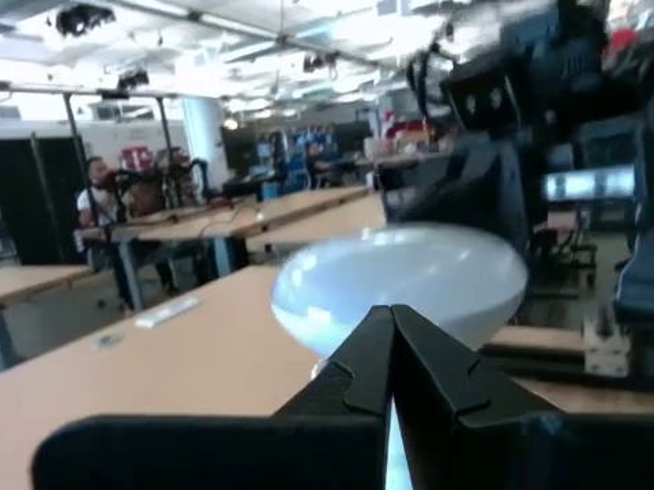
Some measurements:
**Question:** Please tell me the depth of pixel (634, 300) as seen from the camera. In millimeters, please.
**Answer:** approx. 527 mm

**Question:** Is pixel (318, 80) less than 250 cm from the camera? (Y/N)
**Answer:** N

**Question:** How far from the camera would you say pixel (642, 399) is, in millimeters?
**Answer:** approx. 531 mm

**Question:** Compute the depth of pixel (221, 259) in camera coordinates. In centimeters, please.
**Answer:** approx. 268.8 cm

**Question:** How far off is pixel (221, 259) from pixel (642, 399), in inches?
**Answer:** approx. 94.2 in

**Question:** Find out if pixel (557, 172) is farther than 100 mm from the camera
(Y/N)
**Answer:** Y

